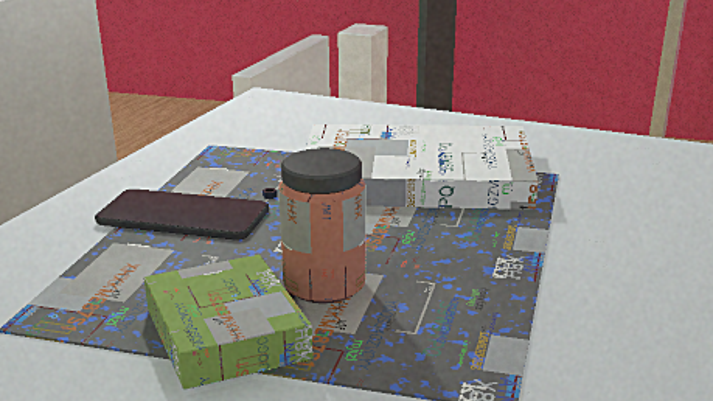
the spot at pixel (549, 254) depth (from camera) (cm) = 80.0
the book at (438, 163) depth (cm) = 91.2
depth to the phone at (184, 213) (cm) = 85.7
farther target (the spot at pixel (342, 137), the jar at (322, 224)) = spot at pixel (342, 137)
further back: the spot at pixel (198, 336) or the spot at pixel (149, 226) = spot at pixel (149, 226)
